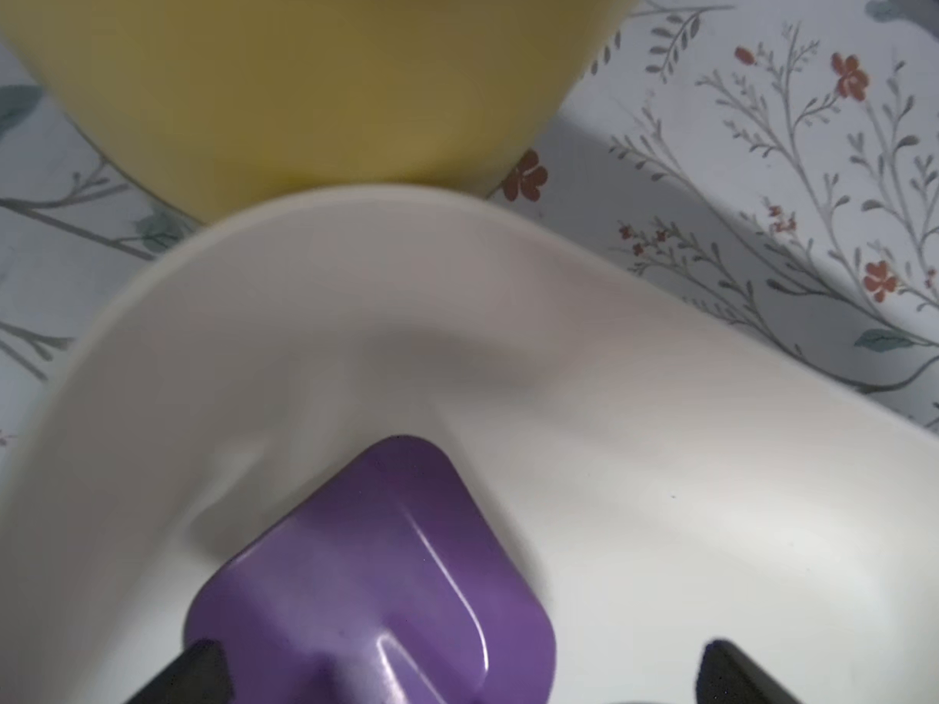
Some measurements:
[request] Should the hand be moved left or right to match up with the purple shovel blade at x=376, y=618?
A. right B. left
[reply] B
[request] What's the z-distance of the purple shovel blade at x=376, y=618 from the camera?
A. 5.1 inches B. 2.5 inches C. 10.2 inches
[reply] A
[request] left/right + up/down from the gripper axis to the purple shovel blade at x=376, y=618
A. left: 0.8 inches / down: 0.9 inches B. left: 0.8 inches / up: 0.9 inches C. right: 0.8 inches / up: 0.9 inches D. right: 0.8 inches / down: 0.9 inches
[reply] A
